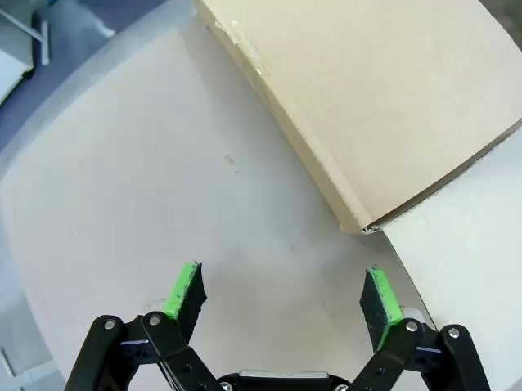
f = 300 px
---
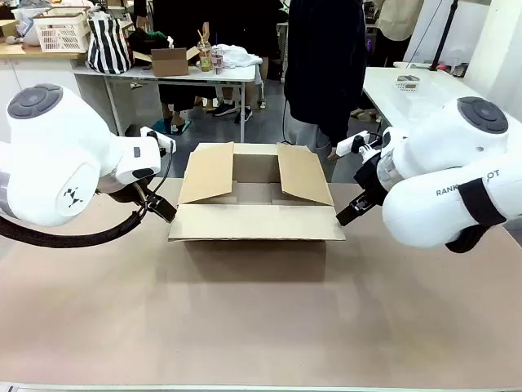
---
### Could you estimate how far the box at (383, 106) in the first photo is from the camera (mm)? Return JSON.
{"value_mm": 125}

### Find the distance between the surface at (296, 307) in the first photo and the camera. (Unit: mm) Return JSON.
{"value_mm": 232}

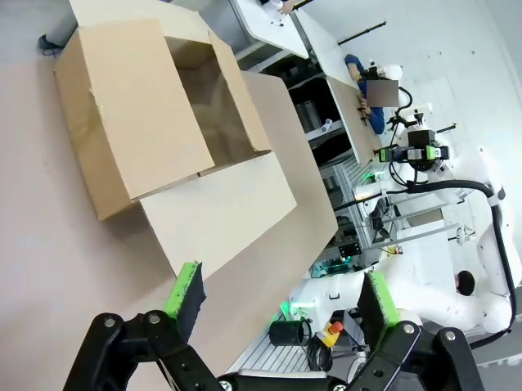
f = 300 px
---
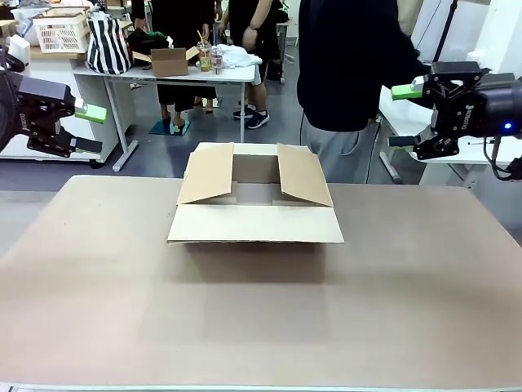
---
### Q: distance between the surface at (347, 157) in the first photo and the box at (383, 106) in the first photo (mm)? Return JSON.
{"value_mm": 30}

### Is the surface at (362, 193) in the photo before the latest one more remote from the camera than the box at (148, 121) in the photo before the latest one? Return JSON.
{"value": true}

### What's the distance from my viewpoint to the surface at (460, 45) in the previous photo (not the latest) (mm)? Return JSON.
{"value_mm": 2256}

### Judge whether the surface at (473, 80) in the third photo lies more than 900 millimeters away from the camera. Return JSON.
{"value": true}

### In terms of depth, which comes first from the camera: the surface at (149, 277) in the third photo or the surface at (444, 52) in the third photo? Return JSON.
{"value": "surface at (149, 277) in the third photo"}

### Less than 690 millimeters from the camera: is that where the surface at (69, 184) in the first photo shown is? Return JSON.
{"value": true}

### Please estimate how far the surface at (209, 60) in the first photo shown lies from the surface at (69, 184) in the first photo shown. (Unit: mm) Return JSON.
{"value_mm": 200}

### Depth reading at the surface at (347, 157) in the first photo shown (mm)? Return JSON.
{"value_mm": 132}

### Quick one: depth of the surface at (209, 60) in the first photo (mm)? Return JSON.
{"value_mm": 269}

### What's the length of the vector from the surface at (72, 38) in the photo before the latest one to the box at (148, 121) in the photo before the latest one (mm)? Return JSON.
{"value_mm": 172}

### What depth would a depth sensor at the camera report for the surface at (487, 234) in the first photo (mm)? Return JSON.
{"value_mm": 115}

